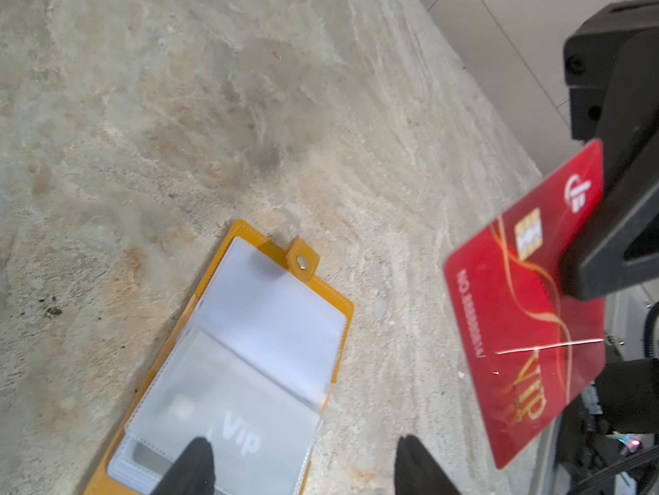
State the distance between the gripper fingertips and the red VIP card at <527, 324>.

70 mm

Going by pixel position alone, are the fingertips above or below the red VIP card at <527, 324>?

below

